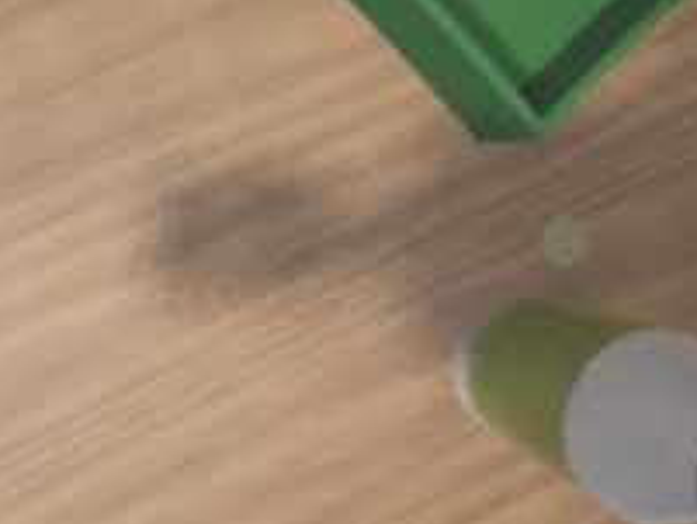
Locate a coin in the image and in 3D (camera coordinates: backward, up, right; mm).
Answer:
(563,241), at (-359, 8, 78)

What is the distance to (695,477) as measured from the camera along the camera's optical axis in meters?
0.226

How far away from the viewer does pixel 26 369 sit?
1.048 feet

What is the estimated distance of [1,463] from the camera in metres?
0.320

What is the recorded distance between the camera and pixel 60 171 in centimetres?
31.7

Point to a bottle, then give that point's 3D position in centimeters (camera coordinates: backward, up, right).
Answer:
(636, 418), at (-24.1, -3.8, 7.2)

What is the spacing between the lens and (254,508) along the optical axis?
342 mm
